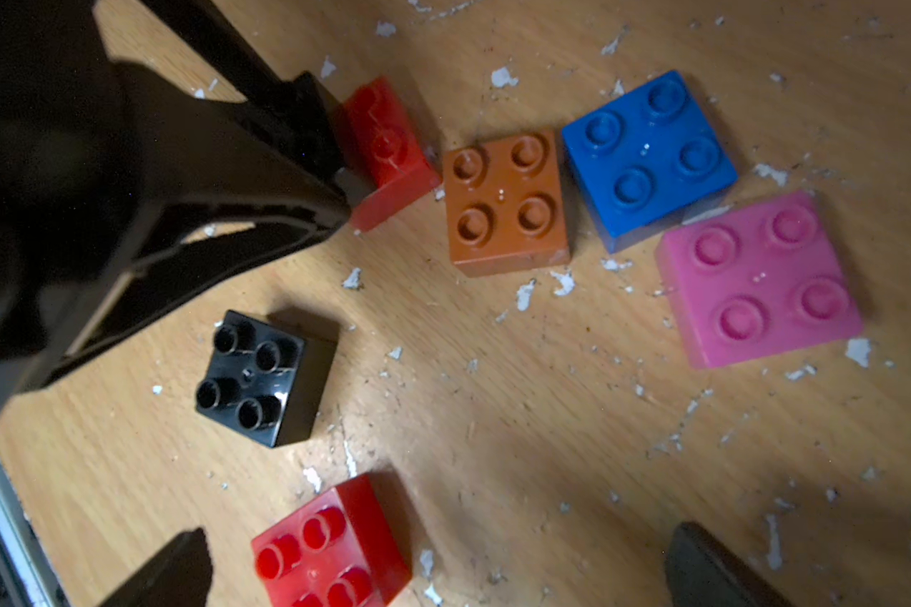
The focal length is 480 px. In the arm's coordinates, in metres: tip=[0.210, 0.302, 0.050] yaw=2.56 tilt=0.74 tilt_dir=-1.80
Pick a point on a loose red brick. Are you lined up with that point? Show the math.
Loose red brick: at (328, 568)
Going straight down, the gripper lands at: (475, 506)
Offset right in the image ~ -0.037 m
Offset up in the image ~ -0.013 m
Image right, in the arm's axes = (cos(yaw), sin(yaw)) = (cos(2.56), sin(2.56)) = (-0.836, 0.549)
Image up, in the arm's axes = (-sin(yaw), cos(yaw)) = (-0.549, -0.836)
Move = offset right * image right + offset up * image up = -0.037 * (-0.836, 0.549) + (-0.013) * (-0.549, -0.836) = (0.038, -0.009) m
New position = tip + move = (0.210, 0.302) + (0.038, -0.009) = (0.248, 0.293) m
Length of the move = sqrt(0.038**2 + (-0.009)**2) = 0.039 m
Lined up (within 0.02 m)? 0.039 >= 0.02, so no
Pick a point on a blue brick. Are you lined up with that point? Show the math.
Blue brick: at (648, 156)
Going straight down, the gripper lands at: (475, 506)
Offset right in the image ~ 0.050 m
Offset up in the image ~ 0.083 m
Image right, in the arm's axes = (cos(yaw), sin(yaw)) = (cos(2.56), sin(2.56)) = (-0.836, 0.549)
Image up, in the arm's axes = (-sin(yaw), cos(yaw)) = (-0.549, -0.836)
Move = offset right * image right + offset up * image up = 0.050 * (-0.836, 0.549) + 0.083 * (-0.549, -0.836) = (-0.087, -0.042) m
New position = tip + move = (0.210, 0.302) + (-0.087, -0.042) = (0.123, 0.260) m
Length of the move = sqrt((-0.087)**2 + (-0.042)**2) = 0.097 m
Lined up (within 0.02 m)? 0.097 >= 0.02, so no
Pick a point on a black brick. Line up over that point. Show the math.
Black brick: at (262, 380)
Going straight down, the gripper lands at: (475, 506)
Offset right in the image ~ -0.061 m
Offset up in the image ~ 0.032 m
Image right, in the arm's axes = (cos(yaw), sin(yaw)) = (cos(2.56), sin(2.56)) = (-0.836, 0.549)
Image up, in the arm's axes = (-sin(yaw), cos(yaw)) = (-0.549, -0.836)
Move = offset right * image right + offset up * image up = -0.061 * (-0.836, 0.549) + 0.032 * (-0.549, -0.836) = (0.033, -0.060) m
New position = tip + move = (0.210, 0.302) + (0.033, -0.060) = (0.243, 0.242) m
Length of the move = sqrt(0.033**2 + (-0.060)**2) = 0.068 m
Lined up already (within 0.02 m)? 0.068 >= 0.02, so no
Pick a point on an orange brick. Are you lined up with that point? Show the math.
Orange brick: at (504, 196)
Going straight down, the gripper lands at: (475, 506)
Offset right in the image ~ 0.014 m
Offset up in the image ~ 0.077 m
Image right, in the arm's axes = (cos(yaw), sin(yaw)) = (cos(2.56), sin(2.56)) = (-0.836, 0.549)
Image up, in the arm's axes = (-sin(yaw), cos(yaw)) = (-0.549, -0.836)
Move = offset right * image right + offset up * image up = 0.014 * (-0.836, 0.549) + 0.077 * (-0.549, -0.836) = (-0.054, -0.057) m
New position = tip + move = (0.210, 0.302) + (-0.054, -0.057) = (0.156, 0.245) m
Length of the move = sqrt((-0.054)**2 + (-0.057)**2) = 0.079 m
Lined up (within 0.02 m)? 0.079 >= 0.02, so no
